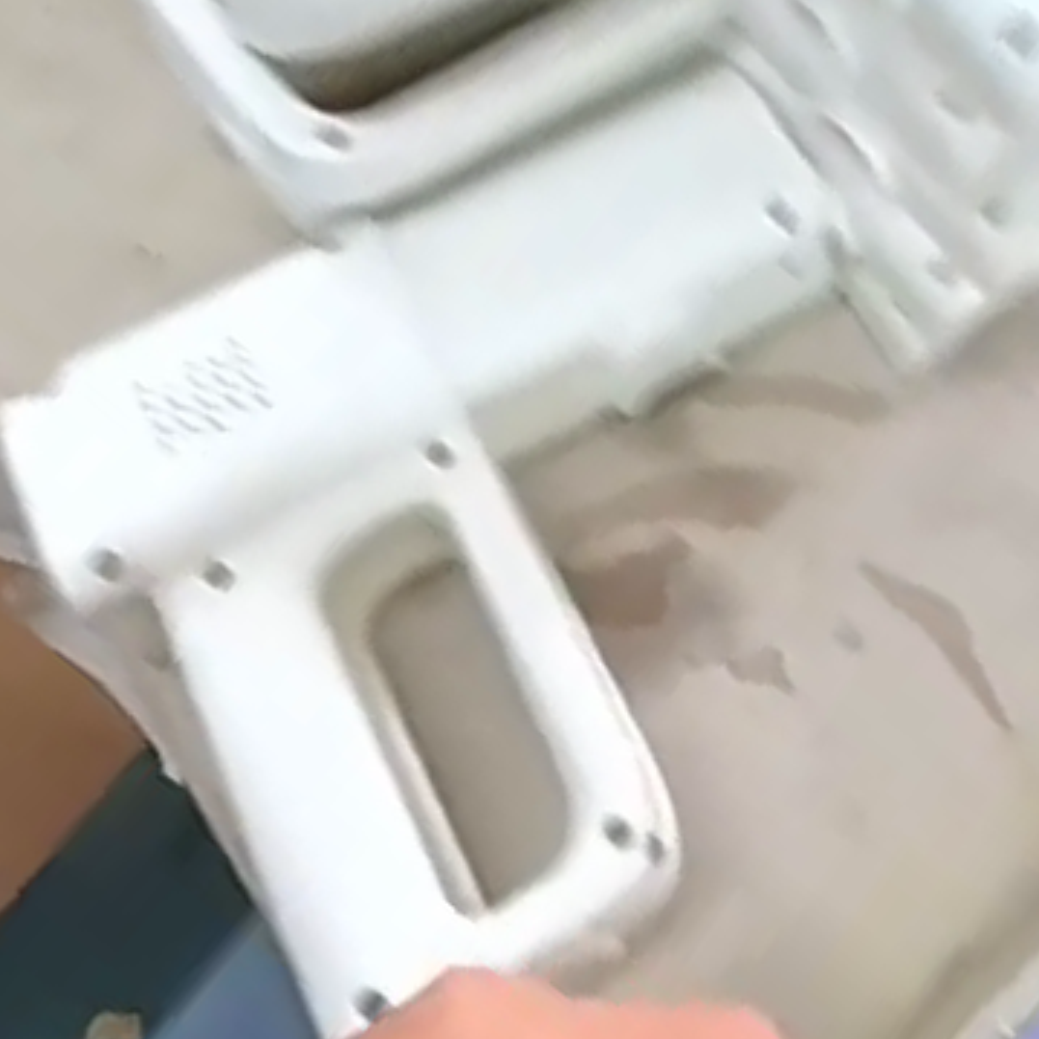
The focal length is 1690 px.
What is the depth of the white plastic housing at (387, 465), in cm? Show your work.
Edges: (40, 571), (837, 213)
Actual span ≈ 21.9 cm
Apparent span = √((837 - 40)² + (571 - 213)²) = 874 px
Depth = focal length · actual span / apparent span = 1690 · 21.9 / 874 = 42.3 cm
